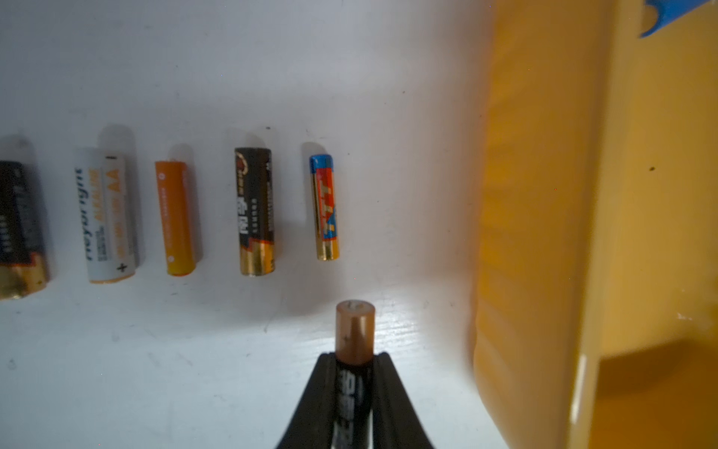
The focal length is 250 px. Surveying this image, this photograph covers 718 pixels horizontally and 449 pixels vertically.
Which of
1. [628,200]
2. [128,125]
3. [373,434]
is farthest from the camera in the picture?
[628,200]

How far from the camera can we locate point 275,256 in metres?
0.114

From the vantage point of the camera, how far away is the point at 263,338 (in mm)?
119

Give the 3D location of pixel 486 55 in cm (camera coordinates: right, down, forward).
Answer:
(5.7, -6.8, 11.1)

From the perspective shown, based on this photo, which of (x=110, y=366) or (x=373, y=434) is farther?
(x=110, y=366)

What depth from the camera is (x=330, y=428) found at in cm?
7.2

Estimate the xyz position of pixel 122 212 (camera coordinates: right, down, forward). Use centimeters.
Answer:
(-9.2, -0.3, 9.9)

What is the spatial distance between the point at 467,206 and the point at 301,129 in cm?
8.3

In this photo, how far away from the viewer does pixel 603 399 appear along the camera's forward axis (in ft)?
0.462

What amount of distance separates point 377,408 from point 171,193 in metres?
0.103

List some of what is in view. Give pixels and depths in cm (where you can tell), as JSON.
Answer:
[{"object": "black-and-copper battery", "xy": [354, 330], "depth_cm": 8.1}, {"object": "box", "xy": [545, 232]}]

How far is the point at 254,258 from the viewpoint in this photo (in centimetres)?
10.2

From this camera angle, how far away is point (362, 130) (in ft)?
0.362

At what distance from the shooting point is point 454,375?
0.132m

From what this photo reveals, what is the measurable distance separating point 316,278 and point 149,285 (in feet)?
0.239

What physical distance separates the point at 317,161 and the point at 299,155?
0.012 metres

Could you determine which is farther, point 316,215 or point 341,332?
point 316,215

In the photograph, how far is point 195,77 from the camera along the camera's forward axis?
10.1 cm
